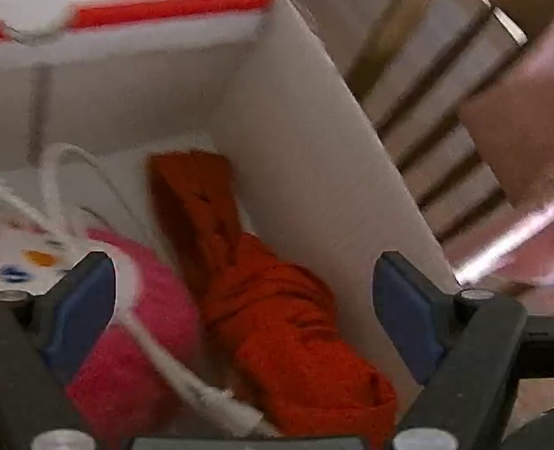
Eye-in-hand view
Q1. Is the camera closer to point (504, 234) than to point (40, 381)?
A1. No.

Q2. Range to point (547, 268) (centimeters)? Roughly is fine. Number only.
A2. 60

Q3. Which of point (169, 244) and point (371, 47) is at the greater distance from the camera?
A3. point (371, 47)

Q4. I want to know how far point (63, 72) is from point (40, 381). I need it in centimeters. Roughly is fine. Number only.
A4. 18

